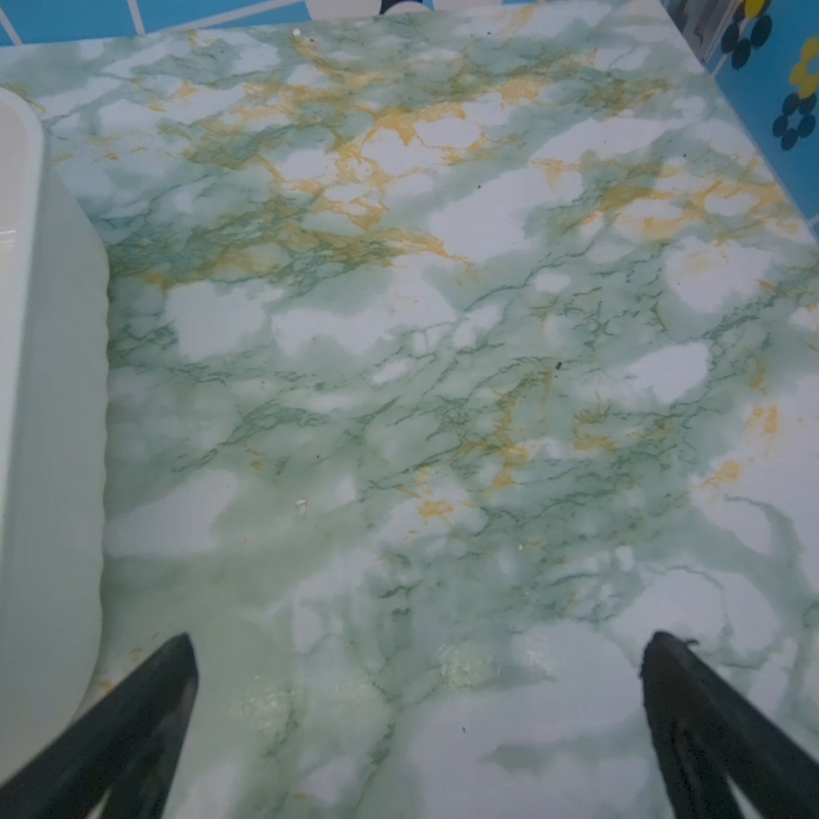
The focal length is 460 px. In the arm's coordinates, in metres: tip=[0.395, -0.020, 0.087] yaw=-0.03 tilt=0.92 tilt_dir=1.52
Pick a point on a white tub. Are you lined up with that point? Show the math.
White tub: at (38, 355)
Going straight down, the gripper lands at: (402, 652)
Offset right in the picture ≈ -0.109 m
Offset up in the picture ≈ 0.075 m
Picture right, in the arm's axes = (cos(yaw), sin(yaw)) = (cos(-0.03), sin(-0.03)) = (1.000, -0.030)
Picture up, in the arm's axes = (-sin(yaw), cos(yaw)) = (0.030, 1.000)
Move = offset right · picture right + offset up · picture up = -0.109 · (1.000, -0.030) + 0.075 · (0.030, 1.000) = (-0.107, 0.078) m
Goal = tip + move = (0.395, -0.020) + (-0.107, 0.078) = (0.288, 0.058) m
Distance to move = √((-0.107)² + 0.078²) = 0.132 m
Lined up (within 0.02 m)? 0.132 ≥ 0.02, so no
